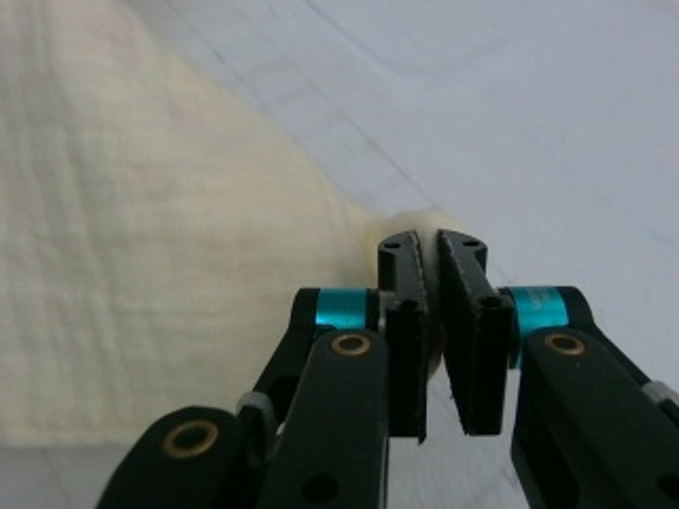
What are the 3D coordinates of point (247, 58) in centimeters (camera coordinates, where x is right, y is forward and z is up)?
(-4.2, 21.5, 9.0)

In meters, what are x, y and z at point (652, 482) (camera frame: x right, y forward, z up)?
(0.032, 0.044, -0.023)

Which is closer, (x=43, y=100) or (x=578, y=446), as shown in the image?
(x=578, y=446)

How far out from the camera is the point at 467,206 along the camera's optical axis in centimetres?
17.9

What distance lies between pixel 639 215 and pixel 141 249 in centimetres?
19.0

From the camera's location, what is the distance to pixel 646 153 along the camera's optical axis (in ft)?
0.642

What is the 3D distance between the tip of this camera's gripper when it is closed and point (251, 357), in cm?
6.1

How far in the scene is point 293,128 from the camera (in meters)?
0.195

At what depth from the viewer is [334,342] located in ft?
0.230

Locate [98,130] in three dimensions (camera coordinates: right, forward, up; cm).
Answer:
(-9.0, 18.1, 4.7)

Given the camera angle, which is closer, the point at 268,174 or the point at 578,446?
the point at 578,446

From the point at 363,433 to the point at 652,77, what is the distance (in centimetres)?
25.5

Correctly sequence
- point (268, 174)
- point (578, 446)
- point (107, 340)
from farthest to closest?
point (268, 174)
point (107, 340)
point (578, 446)

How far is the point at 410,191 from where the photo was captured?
0.181m

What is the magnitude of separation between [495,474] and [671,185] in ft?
0.482

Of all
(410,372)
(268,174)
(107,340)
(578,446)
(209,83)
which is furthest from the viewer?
(209,83)

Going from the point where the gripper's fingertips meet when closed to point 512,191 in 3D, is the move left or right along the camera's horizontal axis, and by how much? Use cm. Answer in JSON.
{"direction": "right", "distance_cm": 5.2}

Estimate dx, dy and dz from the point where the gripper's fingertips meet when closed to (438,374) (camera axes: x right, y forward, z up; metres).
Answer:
(0.012, 0.028, -0.030)

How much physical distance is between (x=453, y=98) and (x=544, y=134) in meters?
0.044

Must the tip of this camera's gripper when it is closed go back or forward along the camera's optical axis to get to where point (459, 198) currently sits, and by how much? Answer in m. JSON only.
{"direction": "forward", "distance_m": 0.069}

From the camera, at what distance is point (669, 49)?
9.13 inches

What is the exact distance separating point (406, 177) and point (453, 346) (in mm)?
107

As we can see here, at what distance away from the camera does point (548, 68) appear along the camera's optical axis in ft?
0.723

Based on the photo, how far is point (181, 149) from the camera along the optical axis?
183 mm

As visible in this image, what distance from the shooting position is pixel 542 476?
66 millimetres

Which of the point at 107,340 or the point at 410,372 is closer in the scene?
the point at 410,372

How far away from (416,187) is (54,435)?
143mm
